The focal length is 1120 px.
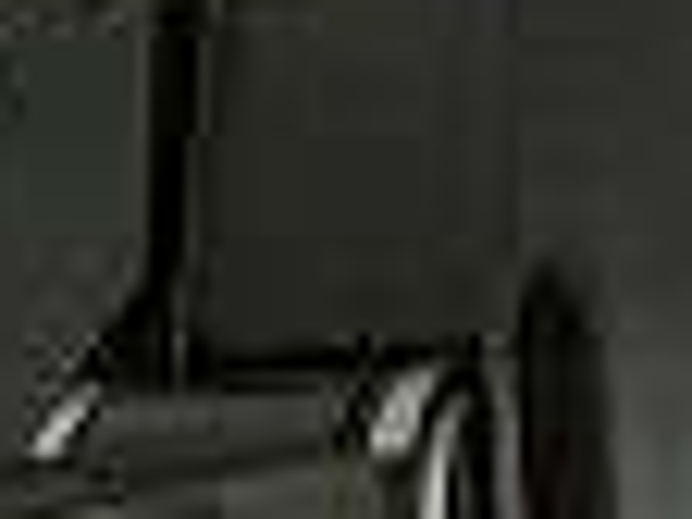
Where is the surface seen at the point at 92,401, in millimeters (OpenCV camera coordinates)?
(-101, 56, 449)

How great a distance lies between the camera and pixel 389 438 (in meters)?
0.38

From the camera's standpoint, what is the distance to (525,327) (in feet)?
1.43

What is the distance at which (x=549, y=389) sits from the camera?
16.85 inches

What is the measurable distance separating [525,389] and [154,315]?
0.20 metres

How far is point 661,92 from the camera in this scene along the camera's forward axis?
432 millimetres

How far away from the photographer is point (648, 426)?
1.358 feet

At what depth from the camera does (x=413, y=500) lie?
370 mm

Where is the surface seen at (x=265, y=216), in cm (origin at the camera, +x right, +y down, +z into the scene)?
(-4.0, -2.2, 55.6)

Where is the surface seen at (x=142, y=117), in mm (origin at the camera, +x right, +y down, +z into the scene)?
(-103, -73, 562)

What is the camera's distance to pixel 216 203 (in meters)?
0.57

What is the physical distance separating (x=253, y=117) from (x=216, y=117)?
0.02 meters

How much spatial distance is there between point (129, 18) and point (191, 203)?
0.10 m

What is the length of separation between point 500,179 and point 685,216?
9.3cm

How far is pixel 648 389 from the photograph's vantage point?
41.6cm

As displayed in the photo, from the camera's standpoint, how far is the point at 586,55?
0.45 meters
